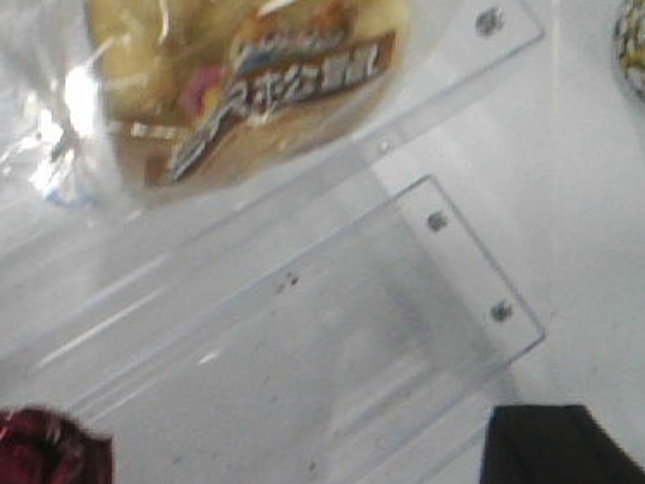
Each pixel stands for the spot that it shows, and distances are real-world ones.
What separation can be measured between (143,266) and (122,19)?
18.8cm

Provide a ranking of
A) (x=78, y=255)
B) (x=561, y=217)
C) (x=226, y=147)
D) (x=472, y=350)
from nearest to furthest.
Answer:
(x=226, y=147) < (x=78, y=255) < (x=472, y=350) < (x=561, y=217)

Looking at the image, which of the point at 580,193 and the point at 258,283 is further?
the point at 580,193

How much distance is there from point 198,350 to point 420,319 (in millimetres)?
97

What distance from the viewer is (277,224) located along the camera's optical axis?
1.192 feet

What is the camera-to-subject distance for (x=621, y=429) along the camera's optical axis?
369 mm

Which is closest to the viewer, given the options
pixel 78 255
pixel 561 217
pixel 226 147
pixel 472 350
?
pixel 226 147

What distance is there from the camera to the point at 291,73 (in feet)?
0.603

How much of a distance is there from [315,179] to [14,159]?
12.9 centimetres

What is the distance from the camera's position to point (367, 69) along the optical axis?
193 millimetres

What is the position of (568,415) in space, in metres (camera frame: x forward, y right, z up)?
(0.108, 0.030, -0.022)

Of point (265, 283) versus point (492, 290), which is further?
point (492, 290)

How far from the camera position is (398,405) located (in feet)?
1.144

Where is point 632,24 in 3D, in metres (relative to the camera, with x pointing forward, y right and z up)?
(0.424, 0.147, 0.104)

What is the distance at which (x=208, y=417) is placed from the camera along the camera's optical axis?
1.070 feet

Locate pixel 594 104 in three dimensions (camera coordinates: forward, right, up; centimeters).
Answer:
(42.6, 13.1, 6.7)

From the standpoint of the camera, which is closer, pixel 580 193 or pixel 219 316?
pixel 219 316

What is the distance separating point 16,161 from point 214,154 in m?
0.179

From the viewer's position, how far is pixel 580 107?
0.423 m

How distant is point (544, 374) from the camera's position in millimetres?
370

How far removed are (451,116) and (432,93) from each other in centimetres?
1.4

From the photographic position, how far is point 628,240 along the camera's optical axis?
40.4 cm

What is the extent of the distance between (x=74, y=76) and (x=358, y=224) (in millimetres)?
215
